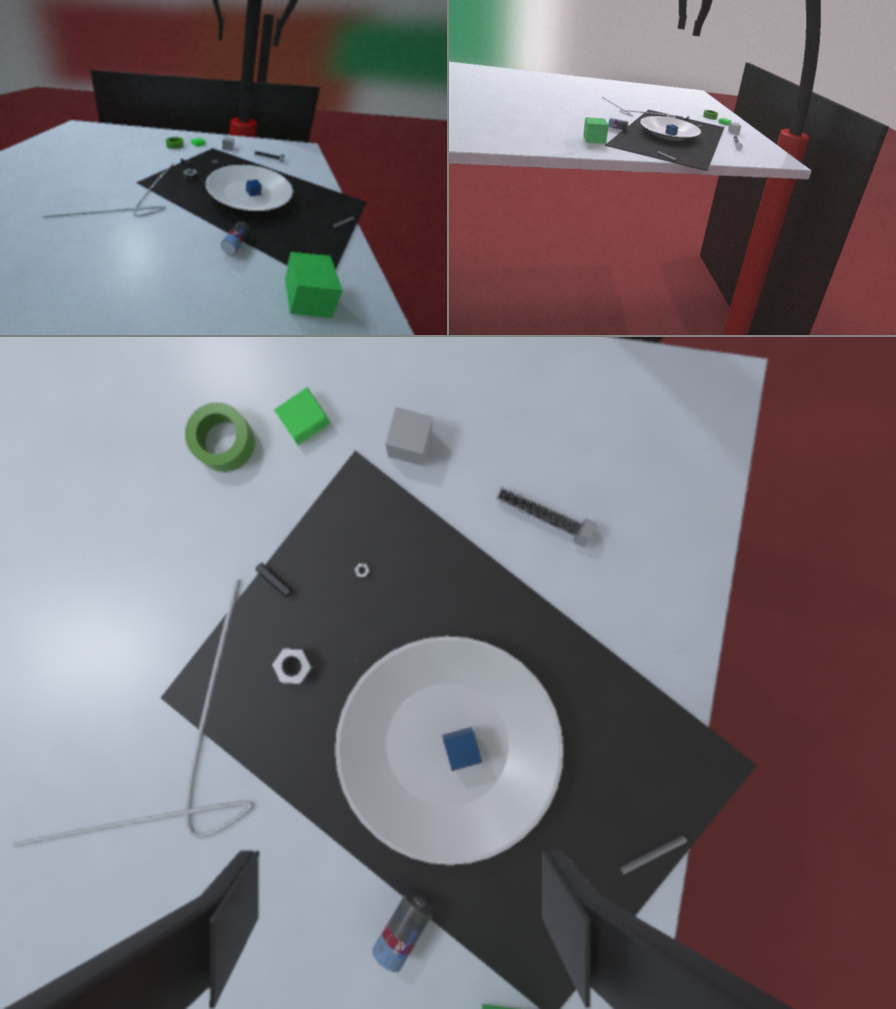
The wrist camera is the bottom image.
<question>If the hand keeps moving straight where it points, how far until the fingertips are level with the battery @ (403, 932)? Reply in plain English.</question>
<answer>Something like 0.245 metres.</answer>
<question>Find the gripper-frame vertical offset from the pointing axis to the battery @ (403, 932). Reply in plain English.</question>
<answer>Jog 0.152 metres down.</answer>
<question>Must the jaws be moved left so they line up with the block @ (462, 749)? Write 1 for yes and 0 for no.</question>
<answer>0</answer>
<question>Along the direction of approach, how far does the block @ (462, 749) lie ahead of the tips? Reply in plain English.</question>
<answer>0.243 metres ahead.</answer>
